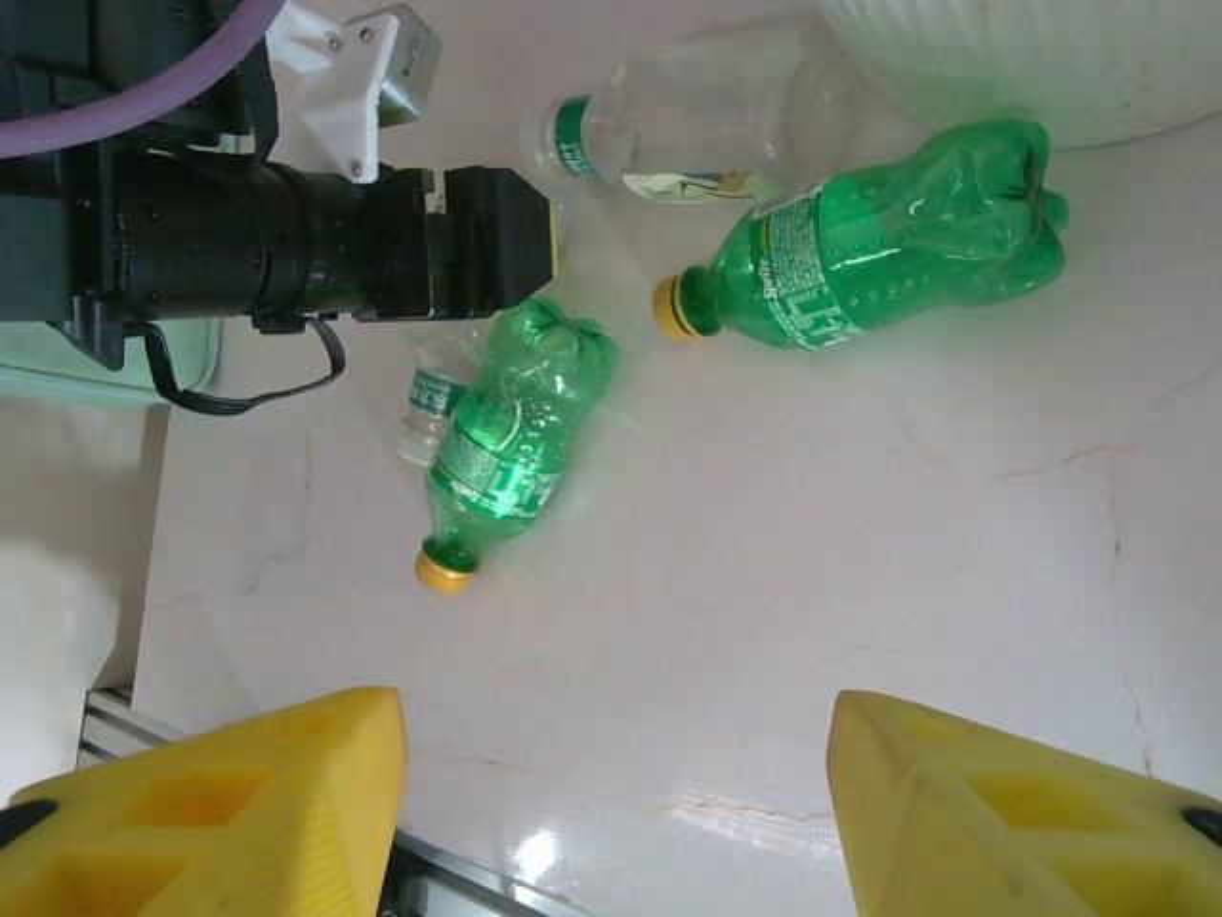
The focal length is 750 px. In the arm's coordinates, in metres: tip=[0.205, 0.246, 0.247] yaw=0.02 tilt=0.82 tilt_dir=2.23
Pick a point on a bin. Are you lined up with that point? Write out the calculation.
Bin: pixel (1030, 65)
Going straight down, the gripper lands at: (941, 630)
Error right in the image ≈ 0.048 m
Error up in the image ≈ 0.177 m
Image right, in the arm's axes = (cos(yaw), sin(yaw)) = (cos(0.02), sin(0.02)) = (1.000, 0.020)
Image up, in the arm's axes = (-sin(yaw), cos(yaw)) = (-0.020, 1.000)
Move = error right * image right + error up * image up = 0.048 * (1.000, 0.020) + 0.177 * (-0.020, 1.000) = (0.044, 0.178) m
New position = tip + move = (0.205, 0.246) + (0.044, 0.178) = (0.249, 0.424) m
Distance to move = sqrt(0.044^2 + 0.178^2) = 0.183 m
Lined up (within 0.02 m)? 0.183 >= 0.02, so no
